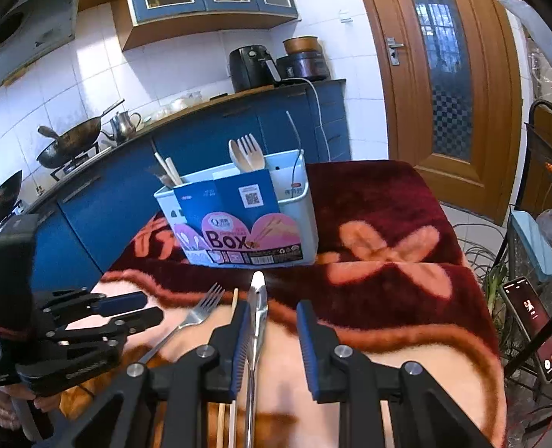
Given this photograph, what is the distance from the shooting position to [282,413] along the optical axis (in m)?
0.136

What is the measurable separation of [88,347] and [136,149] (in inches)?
28.58

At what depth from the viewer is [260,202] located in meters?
0.235

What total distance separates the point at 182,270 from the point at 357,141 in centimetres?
153.8

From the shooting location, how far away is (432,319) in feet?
0.556

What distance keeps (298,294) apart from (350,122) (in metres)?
1.540

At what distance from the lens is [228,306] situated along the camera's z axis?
24.0cm

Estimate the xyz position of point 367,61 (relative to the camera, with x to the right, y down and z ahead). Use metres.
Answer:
(0.558, -1.023, 1.119)

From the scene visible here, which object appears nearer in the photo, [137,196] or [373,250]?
[373,250]

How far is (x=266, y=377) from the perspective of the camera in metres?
0.167

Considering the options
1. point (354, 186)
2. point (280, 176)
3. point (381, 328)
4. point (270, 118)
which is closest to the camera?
point (381, 328)

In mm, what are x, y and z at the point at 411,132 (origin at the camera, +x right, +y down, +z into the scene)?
(830, -582, 1201)

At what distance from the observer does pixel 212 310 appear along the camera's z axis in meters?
0.240

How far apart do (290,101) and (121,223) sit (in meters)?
0.943

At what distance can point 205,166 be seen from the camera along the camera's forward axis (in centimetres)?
86.1

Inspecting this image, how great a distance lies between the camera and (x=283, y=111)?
106.2 cm

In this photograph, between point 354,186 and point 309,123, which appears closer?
point 354,186
